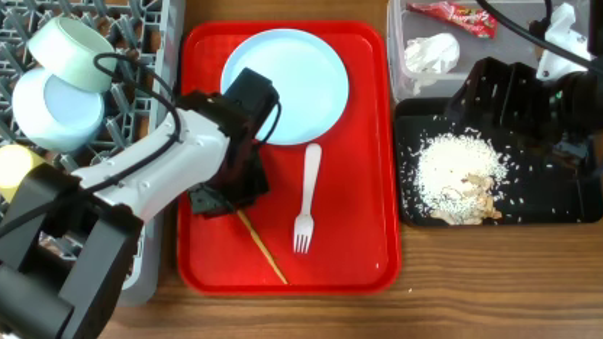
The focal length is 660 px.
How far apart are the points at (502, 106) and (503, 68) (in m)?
0.044
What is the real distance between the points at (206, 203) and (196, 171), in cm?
21.4
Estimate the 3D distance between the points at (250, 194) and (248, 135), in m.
0.164
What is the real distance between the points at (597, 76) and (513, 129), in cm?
12.3
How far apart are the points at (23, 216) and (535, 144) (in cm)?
47.0
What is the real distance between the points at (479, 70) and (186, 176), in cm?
29.8
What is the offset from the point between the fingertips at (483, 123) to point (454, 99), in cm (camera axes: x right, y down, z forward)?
-4.2, -2.3, -3.3
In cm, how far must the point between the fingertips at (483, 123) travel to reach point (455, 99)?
5.8
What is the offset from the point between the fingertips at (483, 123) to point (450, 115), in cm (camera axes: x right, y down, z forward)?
-4.7, -0.6, -3.5
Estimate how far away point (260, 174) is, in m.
0.819
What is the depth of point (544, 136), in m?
0.619
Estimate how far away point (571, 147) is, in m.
0.636
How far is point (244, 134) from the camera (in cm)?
65.7
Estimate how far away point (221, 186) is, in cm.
76.9
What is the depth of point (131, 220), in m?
0.470
